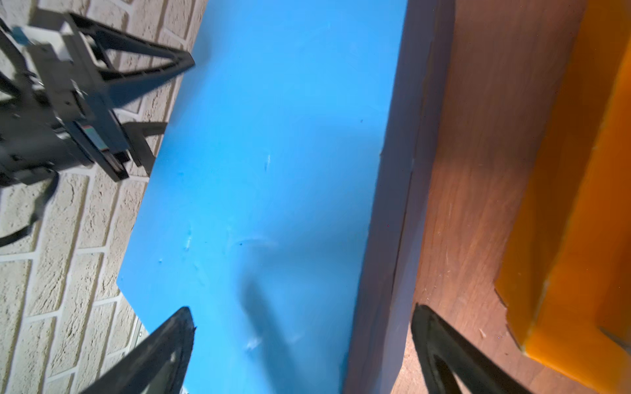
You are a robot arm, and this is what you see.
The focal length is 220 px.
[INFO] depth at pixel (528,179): 18.9 cm.
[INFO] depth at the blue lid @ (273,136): 11.6 cm.
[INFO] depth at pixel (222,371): 12.0 cm.
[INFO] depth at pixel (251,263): 11.6 cm.
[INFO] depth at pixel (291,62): 11.7 cm.
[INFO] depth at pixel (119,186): 43.4 cm.
